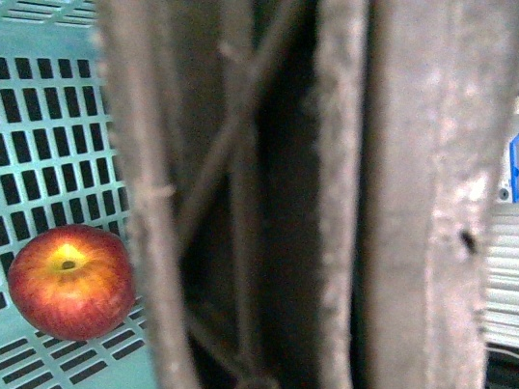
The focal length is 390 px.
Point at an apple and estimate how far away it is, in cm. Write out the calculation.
Location: (71, 287)
Edges: (53, 229), (90, 338)
Size in the image = √((90 − 53)² + (338 − 229)²) = 115 px
Actual size ≈ 6.9 cm
Distance from the camera = focal length × actual size / size in the image = 390 × 6.9 / 115 = 23.4 cm
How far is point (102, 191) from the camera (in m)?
0.289
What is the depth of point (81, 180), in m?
0.276
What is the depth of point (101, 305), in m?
0.223
